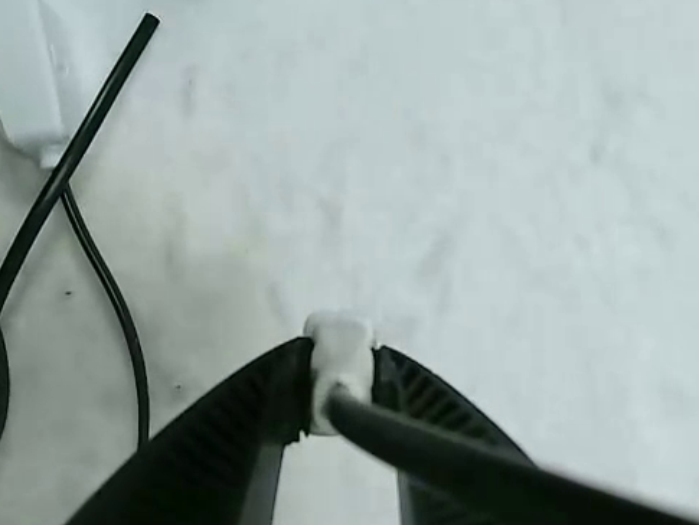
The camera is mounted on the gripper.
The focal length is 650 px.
- viewer distance to the small white plug @ x=336, y=336 (cm): 13.5
- shallower of point x=264, y=408 and point x=286, y=319: point x=264, y=408
- camera-to-point x=467, y=84 distance (cm): 21.8
- point x=526, y=338 observed depth (cm): 20.5
- point x=665, y=309 depth estimate (cm): 20.1
